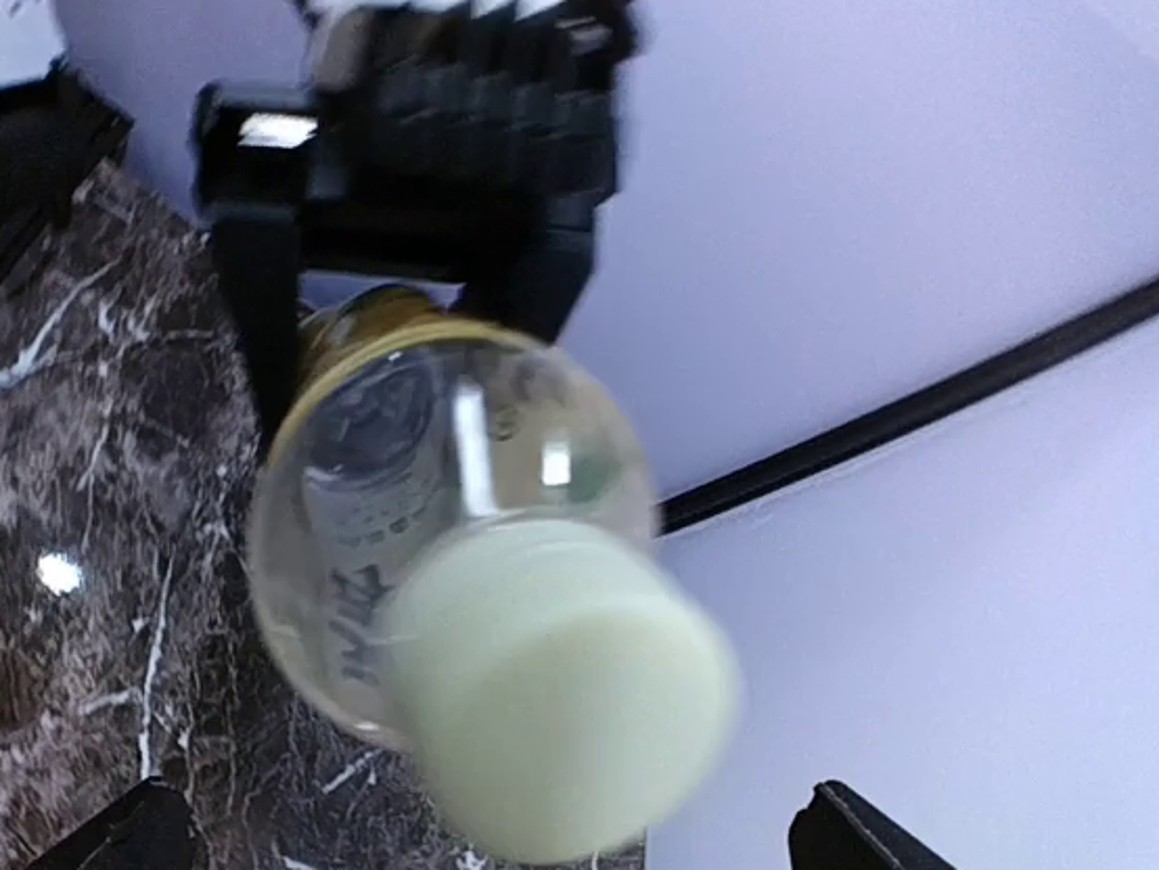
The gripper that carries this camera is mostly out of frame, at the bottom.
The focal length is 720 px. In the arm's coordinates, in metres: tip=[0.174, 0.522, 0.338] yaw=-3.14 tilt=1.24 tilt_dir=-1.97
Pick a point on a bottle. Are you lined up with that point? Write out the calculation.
Bottle: pixel (463, 601)
Where the gripper would land if lowered vertically: (13, 823)
Offset right in the picture ≈ -0.041 m (as if seen from straight overhead; perspective puts the point's pixel right of the landing spot)
Offset up in the picture ≈ 0.013 m
Picture right, in the arm's axes = (cos(yaw), sin(yaw)) = (cos(-3.14), sin(-3.14)) = (-1.000, -0.002)
Picture up, in the arm's axes = (-sin(yaw), cos(yaw)) = (0.002, -1.000)
Move = offset right × picture right + offset up × picture up = -0.041 × (-1.000, -0.002) + 0.013 × (0.002, -1.000) = (0.041, -0.013) m
New position = tip + move = (0.174, 0.522) + (0.041, -0.013) = (0.215, 0.509) m
Length of the move = √(0.041² + (-0.013)²) = 0.043 m
Lined up (within 0.02 m)? 0.043 ≥ 0.02, so no
